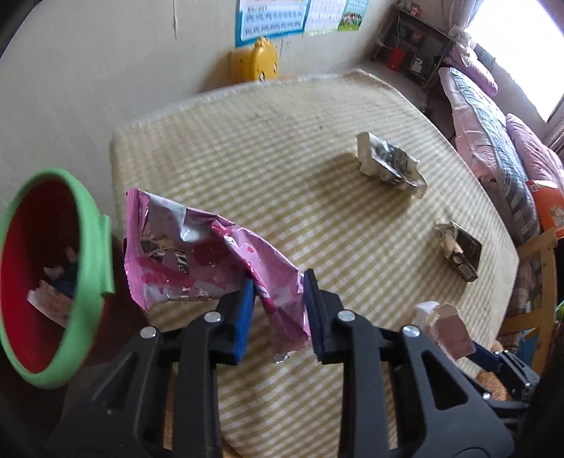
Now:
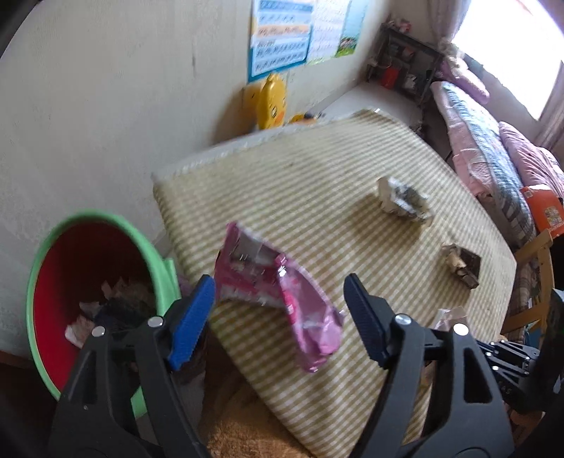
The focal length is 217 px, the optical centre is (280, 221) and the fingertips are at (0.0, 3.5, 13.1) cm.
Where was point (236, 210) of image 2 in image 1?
[182, 163]
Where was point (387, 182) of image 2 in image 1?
[368, 137]
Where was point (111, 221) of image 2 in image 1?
[65, 180]
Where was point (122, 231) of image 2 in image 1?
[70, 190]
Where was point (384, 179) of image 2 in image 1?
[365, 134]
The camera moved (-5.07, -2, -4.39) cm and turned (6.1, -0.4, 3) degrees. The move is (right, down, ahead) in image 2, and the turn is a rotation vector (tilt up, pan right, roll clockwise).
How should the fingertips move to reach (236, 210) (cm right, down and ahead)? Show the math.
Match in image 1: (182, 163)
Lens distortion: too large to triangulate
Depth ≈ 25.0 cm
Right of the camera = (x − centre x) × depth ÷ focal length = (236 − 280) × 25.0 ÷ 217 = -5.1 cm
Down from the camera = (y − centre y) × depth ÷ focal length = (210 − 221) × 25.0 ÷ 217 = -1.3 cm
From the fingertips = (right, down, depth) − fingertips = (-5.1, -1.3, 25.0) − (0.0, 3.5, 13.1) = (-5.1, -4.8, 11.9) cm
If I closed now, would that point be between the fingertips? no
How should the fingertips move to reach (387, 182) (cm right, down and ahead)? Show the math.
Match in image 1: (368, 137)
Lens distortion: too large to triangulate
Depth ≈ 25.5 cm
Right of the camera ≈ 14.0 cm
Down from the camera ≈ -5.0 cm
From the fingertips = (right, down, depth) − fingertips = (14.0, -5.0, 25.5) − (0.0, 3.5, 13.1) = (14.0, -8.5, 12.4) cm
If I closed now, would that point be between the fingertips? no
